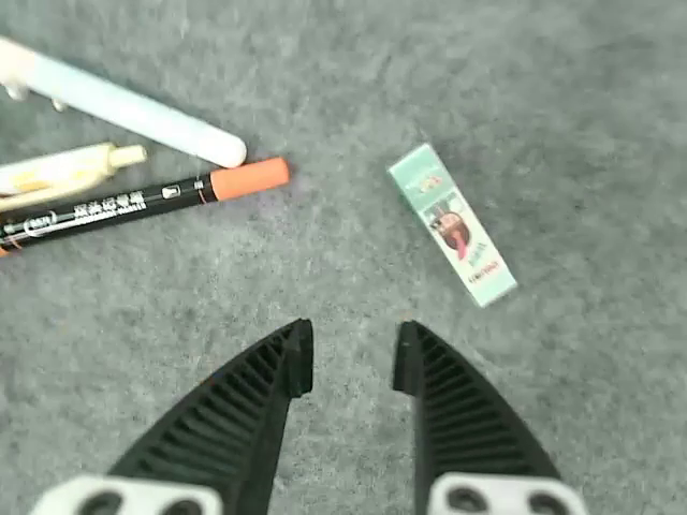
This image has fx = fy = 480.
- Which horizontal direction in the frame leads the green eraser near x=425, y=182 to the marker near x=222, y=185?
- left
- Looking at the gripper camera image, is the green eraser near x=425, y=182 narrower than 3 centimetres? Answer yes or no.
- yes
